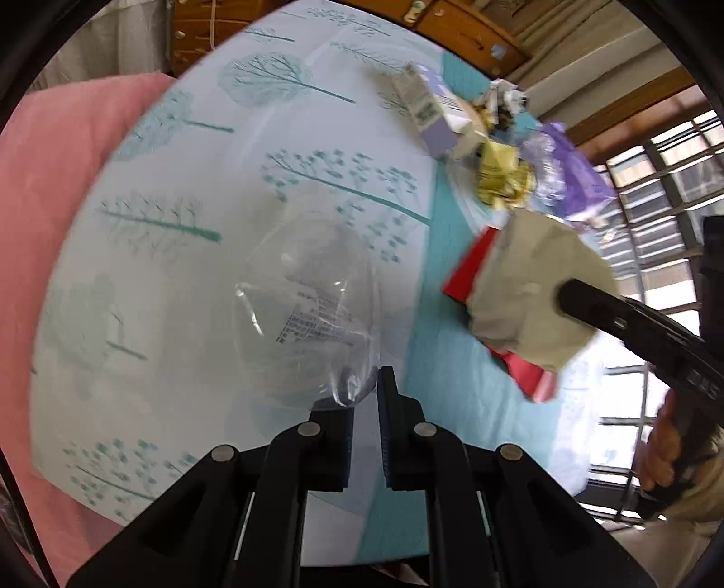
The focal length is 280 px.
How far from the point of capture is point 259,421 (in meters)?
0.131

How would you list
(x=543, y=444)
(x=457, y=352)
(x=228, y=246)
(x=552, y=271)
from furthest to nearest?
1. (x=543, y=444)
2. (x=457, y=352)
3. (x=228, y=246)
4. (x=552, y=271)

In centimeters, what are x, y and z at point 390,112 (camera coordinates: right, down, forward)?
(2.7, -17.6, 21.0)

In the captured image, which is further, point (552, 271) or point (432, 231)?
point (432, 231)

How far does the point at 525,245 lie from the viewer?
0.108 meters

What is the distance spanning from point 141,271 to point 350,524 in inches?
7.75

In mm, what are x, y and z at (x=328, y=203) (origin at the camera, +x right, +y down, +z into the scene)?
(-21, -65, 169)

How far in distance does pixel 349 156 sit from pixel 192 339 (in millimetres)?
159

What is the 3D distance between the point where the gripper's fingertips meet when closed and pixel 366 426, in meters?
0.043

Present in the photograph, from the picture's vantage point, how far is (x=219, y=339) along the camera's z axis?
0.429ft

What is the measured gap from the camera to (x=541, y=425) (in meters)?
0.221

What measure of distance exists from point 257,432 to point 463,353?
0.146 m

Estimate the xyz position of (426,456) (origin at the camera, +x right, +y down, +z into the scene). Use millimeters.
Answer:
(18, 42, 69)

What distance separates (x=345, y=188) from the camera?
0.176 m

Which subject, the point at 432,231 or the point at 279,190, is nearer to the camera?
the point at 279,190

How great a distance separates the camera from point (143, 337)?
11.3cm

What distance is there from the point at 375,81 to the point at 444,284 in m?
0.217

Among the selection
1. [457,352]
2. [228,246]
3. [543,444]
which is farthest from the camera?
[543,444]

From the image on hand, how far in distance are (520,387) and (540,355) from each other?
11.2 cm

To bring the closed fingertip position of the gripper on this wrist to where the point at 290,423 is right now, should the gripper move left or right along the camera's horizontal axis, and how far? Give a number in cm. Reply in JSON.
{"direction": "left", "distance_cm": 3.8}

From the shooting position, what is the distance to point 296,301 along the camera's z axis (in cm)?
11.9

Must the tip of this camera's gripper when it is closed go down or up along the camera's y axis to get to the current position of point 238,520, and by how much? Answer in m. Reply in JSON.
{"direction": "down", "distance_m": 0.020}

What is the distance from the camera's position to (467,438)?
181 mm

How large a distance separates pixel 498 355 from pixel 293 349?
166 mm

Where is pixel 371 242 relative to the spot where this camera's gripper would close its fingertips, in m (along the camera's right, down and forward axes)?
(0.007, -0.075, 0.045)

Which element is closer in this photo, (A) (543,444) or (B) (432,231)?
(B) (432,231)

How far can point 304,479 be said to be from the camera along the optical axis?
63mm
